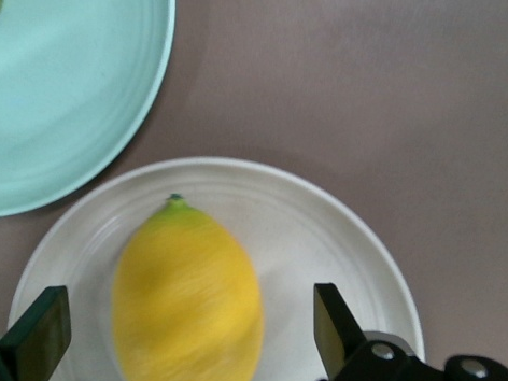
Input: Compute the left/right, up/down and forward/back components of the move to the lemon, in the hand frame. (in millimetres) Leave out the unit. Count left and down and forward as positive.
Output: 2, 10, 7
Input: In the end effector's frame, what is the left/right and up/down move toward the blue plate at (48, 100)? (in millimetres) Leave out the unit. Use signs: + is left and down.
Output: 76, -73
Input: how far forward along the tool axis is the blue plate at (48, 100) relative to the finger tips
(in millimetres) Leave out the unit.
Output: 57
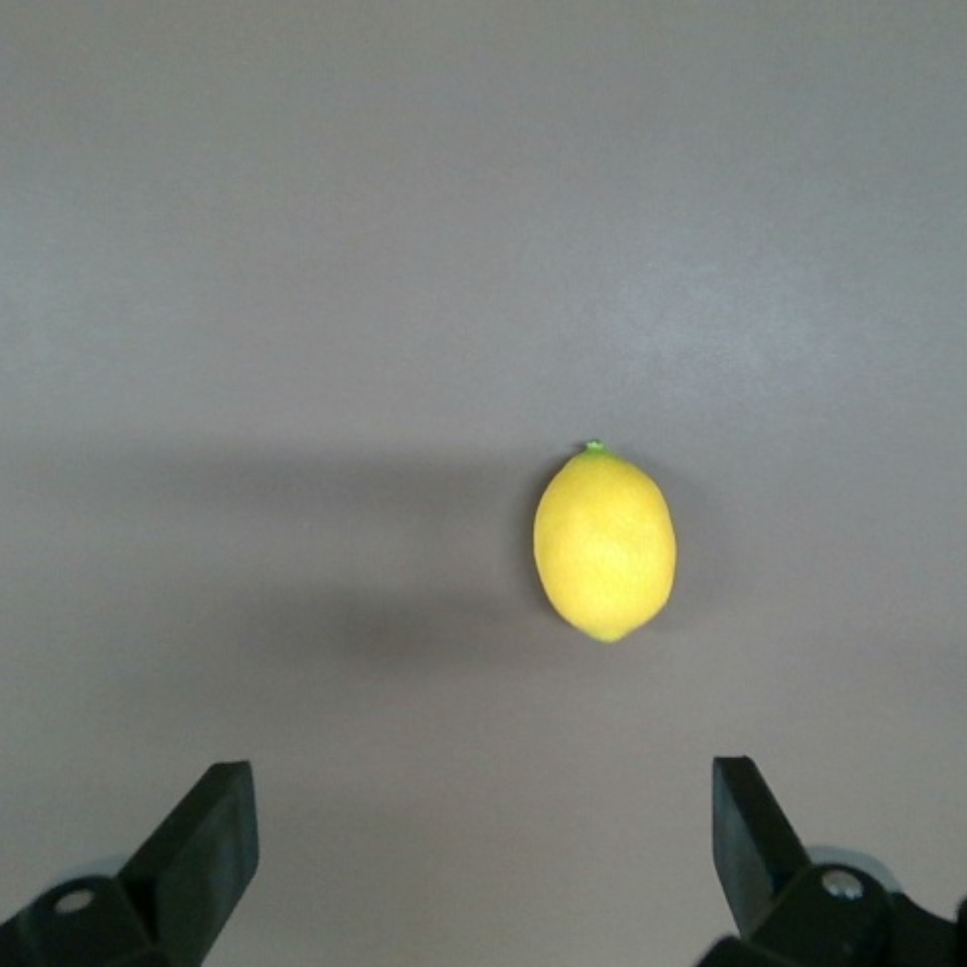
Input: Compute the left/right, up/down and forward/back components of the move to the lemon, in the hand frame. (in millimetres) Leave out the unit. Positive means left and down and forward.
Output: -40, -20, 176
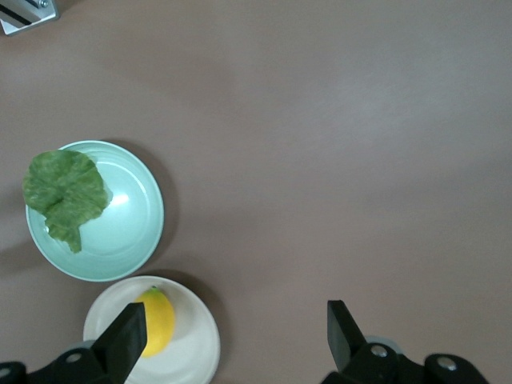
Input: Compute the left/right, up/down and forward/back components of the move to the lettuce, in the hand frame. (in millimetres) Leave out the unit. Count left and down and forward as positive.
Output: 256, -45, 269
